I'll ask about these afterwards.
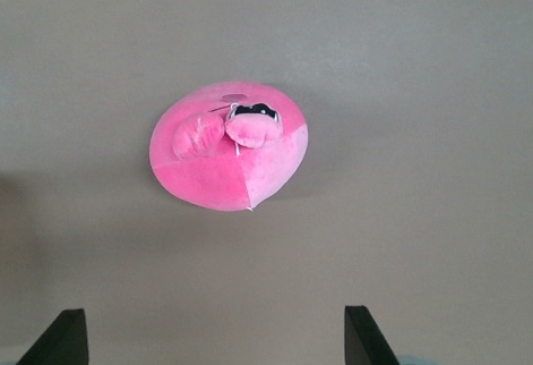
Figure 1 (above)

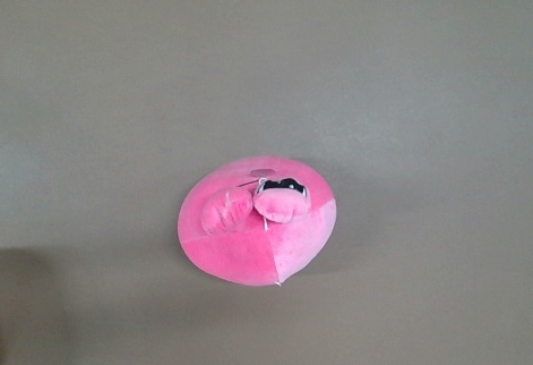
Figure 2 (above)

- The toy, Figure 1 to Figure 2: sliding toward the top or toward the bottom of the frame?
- Toward the bottom.
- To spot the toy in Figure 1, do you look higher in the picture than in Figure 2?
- Yes.
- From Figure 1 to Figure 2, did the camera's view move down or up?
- Up.
